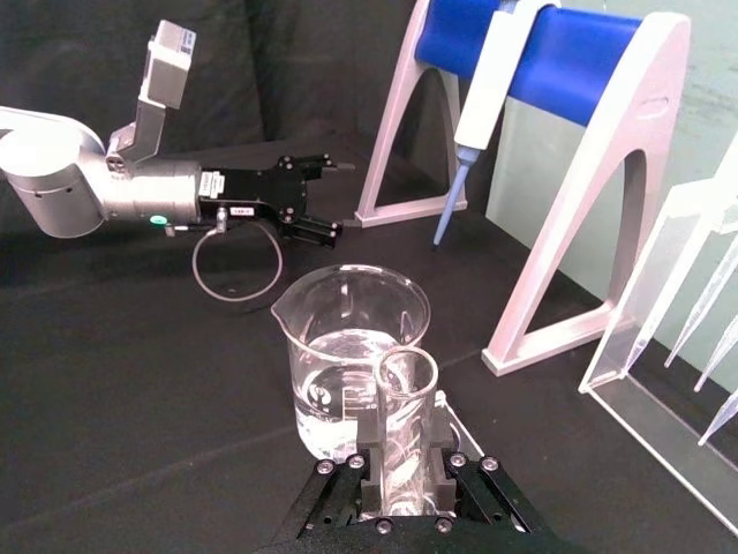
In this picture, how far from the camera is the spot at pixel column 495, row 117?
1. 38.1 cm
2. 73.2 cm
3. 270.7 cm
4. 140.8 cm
1. 38.1 cm
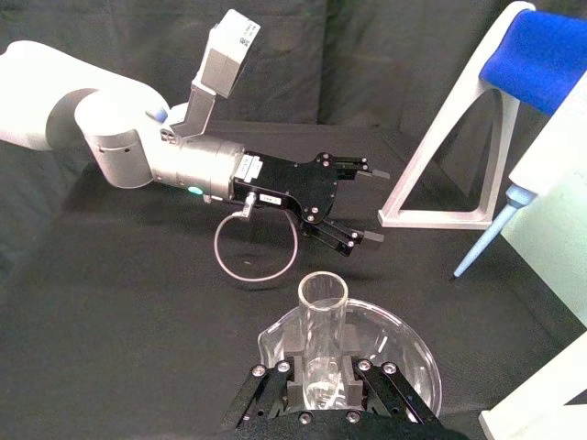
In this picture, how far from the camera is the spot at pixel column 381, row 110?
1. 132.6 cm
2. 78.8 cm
2. 78.8 cm
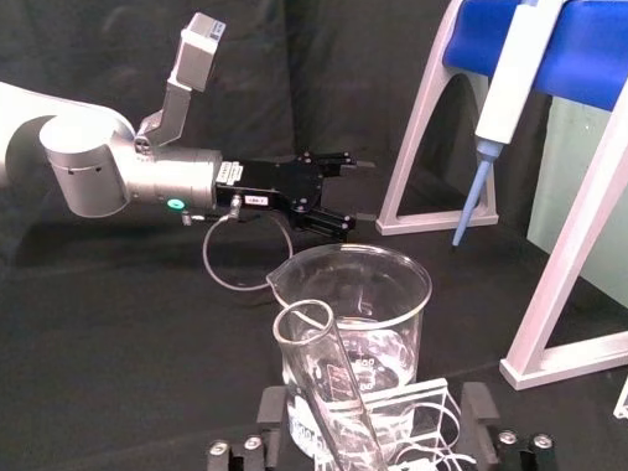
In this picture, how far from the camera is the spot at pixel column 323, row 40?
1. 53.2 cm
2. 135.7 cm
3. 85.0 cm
3. 85.0 cm
